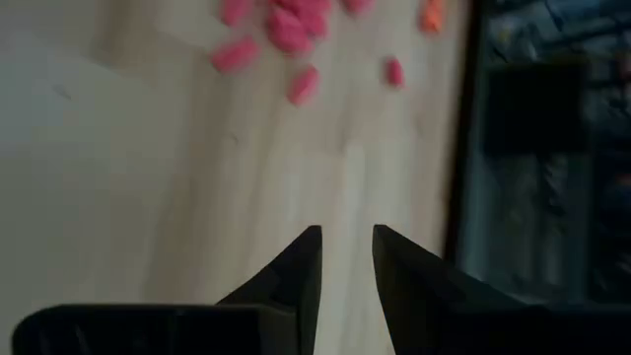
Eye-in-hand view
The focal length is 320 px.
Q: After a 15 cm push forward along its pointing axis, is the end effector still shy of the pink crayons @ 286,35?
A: No
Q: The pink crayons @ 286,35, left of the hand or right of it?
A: Left, as far as I can tell.
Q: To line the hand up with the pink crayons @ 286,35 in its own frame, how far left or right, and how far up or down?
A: Shift 3.1 cm to the left and 6.9 cm up.
